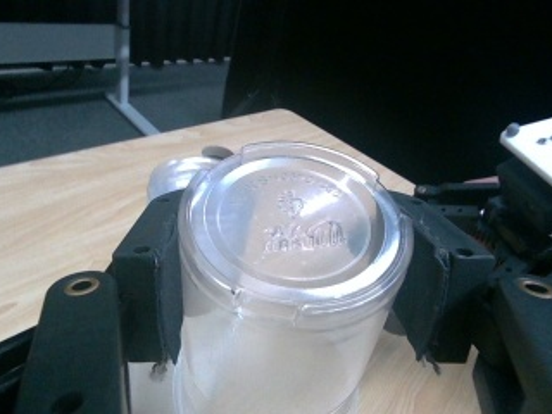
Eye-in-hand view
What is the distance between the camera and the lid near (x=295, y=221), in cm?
9.2 cm
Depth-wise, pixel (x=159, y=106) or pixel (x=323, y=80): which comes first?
pixel (x=323, y=80)
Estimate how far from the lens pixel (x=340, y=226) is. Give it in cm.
9.2 cm
